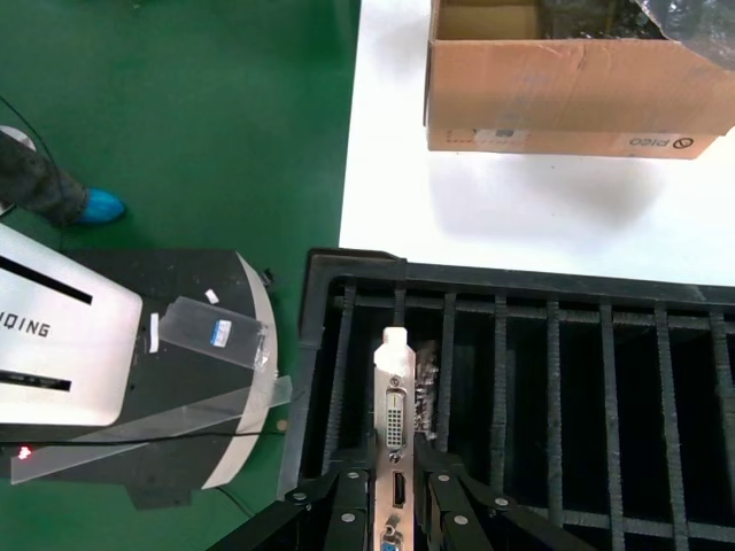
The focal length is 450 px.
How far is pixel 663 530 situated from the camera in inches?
11.53

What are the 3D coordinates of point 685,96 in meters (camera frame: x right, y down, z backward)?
(0.298, -0.172, -0.421)

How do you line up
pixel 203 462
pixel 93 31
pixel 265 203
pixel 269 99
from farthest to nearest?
1. pixel 93 31
2. pixel 269 99
3. pixel 265 203
4. pixel 203 462

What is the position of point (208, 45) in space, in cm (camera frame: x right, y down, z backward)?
(-56.1, -81.1, -155.0)

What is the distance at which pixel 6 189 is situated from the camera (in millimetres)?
1136

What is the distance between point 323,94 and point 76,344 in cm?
102.2

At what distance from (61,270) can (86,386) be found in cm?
21.9

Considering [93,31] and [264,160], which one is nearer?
[264,160]

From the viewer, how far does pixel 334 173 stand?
1.332 m

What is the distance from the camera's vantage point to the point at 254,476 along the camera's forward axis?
42.28 inches

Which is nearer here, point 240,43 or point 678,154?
point 678,154

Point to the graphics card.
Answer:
(393,449)

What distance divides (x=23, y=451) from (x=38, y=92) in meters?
1.289

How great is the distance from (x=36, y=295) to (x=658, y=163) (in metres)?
0.895

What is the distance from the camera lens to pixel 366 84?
1.929 feet

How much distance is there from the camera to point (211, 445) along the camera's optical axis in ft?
2.922

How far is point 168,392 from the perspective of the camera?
3.026 feet

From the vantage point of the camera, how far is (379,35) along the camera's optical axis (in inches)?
24.23
